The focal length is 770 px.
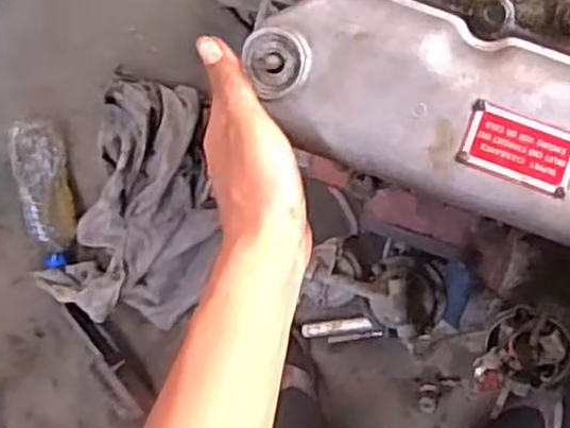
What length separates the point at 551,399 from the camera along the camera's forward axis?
1025 millimetres

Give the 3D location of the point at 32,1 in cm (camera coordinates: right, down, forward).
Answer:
(-36.7, -32.3, 125.7)

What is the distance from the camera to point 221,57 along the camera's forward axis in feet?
1.46

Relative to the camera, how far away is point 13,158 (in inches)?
49.05

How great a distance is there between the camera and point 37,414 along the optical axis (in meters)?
1.38

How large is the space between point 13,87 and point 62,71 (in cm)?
7.4

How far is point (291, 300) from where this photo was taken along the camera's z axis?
0.44 metres

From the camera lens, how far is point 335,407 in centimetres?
120.2

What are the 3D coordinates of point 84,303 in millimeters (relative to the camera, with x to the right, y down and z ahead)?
(-285, 130, 1256)

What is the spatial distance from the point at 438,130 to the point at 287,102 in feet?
0.29

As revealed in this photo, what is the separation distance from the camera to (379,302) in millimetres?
686

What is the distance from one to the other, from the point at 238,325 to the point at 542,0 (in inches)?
11.43

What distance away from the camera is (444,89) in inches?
17.02

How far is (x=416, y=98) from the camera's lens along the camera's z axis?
17.00 inches

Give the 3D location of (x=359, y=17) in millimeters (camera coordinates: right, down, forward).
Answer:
(44, -114, 442)
